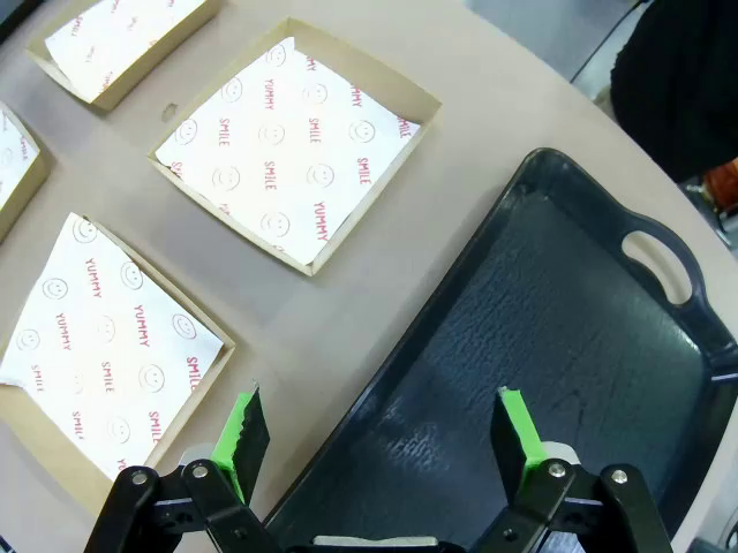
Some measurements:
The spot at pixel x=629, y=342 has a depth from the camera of 272 mm.
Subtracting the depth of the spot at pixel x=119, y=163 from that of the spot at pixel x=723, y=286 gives 54 mm.
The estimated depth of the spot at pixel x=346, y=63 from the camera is 270 mm.
